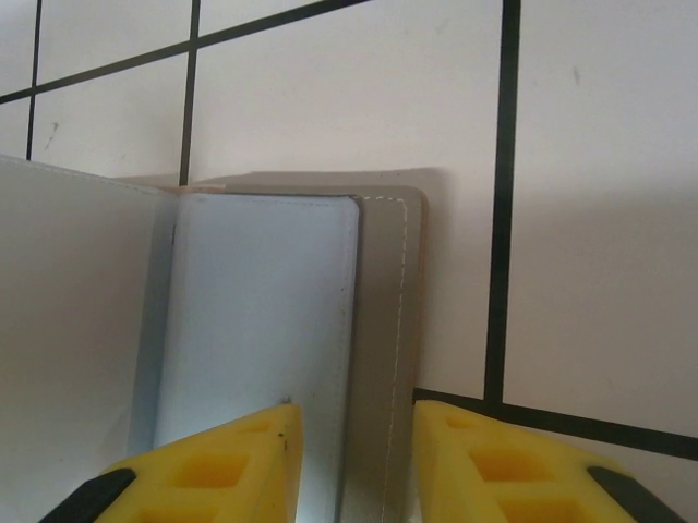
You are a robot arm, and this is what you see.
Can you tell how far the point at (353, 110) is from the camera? Close to 110 millimetres.
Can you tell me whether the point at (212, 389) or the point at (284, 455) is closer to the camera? The nearer one is the point at (284, 455).
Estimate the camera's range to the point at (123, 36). It's roughly 159 millimetres from the lens.
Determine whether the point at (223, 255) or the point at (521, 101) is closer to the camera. The point at (521, 101) is closer to the camera.
